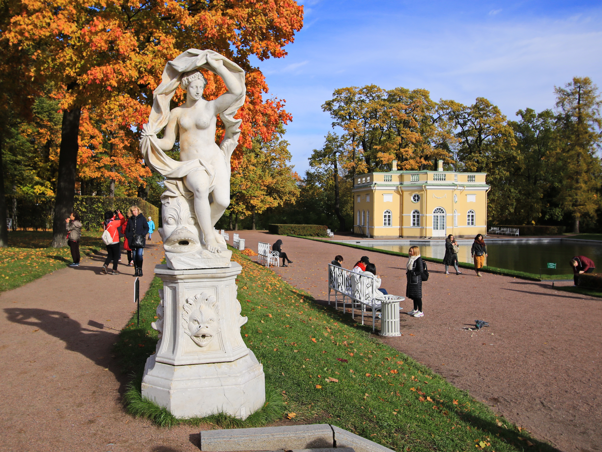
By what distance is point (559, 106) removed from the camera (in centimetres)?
4623

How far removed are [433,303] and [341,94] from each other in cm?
3703

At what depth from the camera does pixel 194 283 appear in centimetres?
382

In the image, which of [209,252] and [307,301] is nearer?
[209,252]

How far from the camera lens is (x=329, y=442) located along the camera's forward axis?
3.34 m

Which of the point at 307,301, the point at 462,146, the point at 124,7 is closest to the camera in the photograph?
the point at 307,301

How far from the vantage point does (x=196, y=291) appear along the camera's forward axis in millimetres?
3837

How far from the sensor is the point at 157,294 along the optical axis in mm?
8406

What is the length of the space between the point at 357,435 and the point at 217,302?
1679 millimetres

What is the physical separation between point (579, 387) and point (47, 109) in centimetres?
2929

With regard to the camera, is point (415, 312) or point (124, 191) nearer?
point (415, 312)

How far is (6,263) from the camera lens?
10.8m

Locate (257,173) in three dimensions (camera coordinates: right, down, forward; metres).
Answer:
(-4.05, -4.86, 38.36)

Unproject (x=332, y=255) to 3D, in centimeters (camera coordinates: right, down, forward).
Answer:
(165, 157, 2170)

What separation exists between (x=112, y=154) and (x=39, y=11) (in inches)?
741

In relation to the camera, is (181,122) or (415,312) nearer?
(181,122)

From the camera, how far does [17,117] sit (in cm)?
2320

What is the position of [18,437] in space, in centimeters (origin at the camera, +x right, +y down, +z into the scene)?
(-225, 168, 330)

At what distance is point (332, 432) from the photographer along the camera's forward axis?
3.40 metres

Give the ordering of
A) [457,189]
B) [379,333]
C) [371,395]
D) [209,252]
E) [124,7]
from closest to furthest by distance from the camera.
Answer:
[209,252]
[371,395]
[379,333]
[124,7]
[457,189]

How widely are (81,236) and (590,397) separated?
21443 millimetres

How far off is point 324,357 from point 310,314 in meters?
3.31

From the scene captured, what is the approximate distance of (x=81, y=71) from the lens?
36.9 feet
